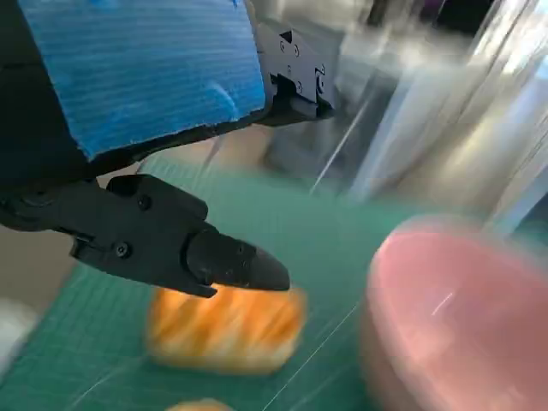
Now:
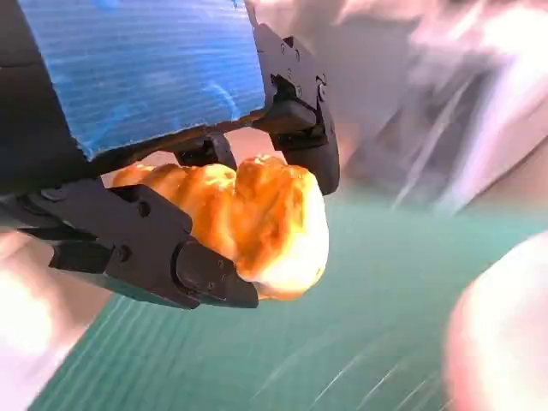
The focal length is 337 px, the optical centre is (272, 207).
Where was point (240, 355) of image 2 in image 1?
hidden
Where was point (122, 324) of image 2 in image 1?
hidden
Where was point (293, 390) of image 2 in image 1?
hidden
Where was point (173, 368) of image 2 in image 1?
hidden
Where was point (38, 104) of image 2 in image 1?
on the gripper
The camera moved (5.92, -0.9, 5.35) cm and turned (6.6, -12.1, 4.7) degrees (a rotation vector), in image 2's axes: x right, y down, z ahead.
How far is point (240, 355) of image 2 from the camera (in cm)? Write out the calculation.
Match in image 1: hidden, so can't triangulate
Depth ≈ 23.7 cm
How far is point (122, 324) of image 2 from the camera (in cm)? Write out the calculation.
Match in image 1: hidden, so can't triangulate
Depth ≈ 25.5 cm
